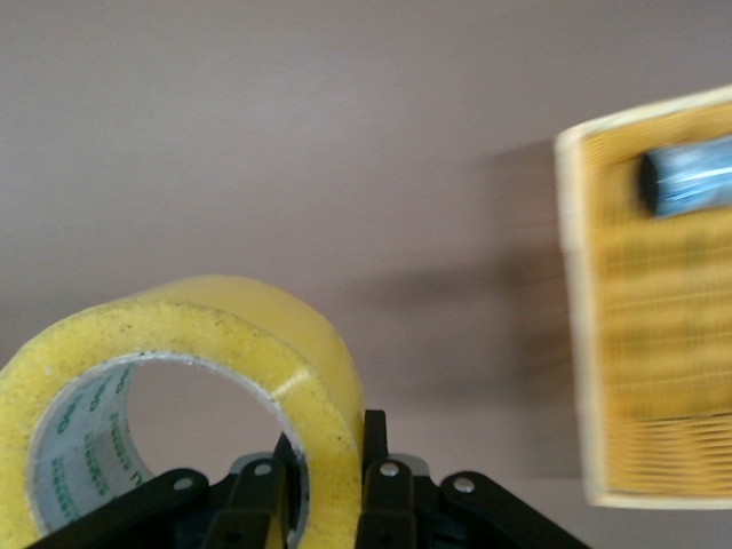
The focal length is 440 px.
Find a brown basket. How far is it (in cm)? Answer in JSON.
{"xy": [649, 279], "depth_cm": 33.9}
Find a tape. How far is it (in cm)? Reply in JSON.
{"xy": [70, 458], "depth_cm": 13.6}
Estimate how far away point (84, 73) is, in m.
0.36
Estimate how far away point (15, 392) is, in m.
0.12
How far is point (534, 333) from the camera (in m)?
0.35
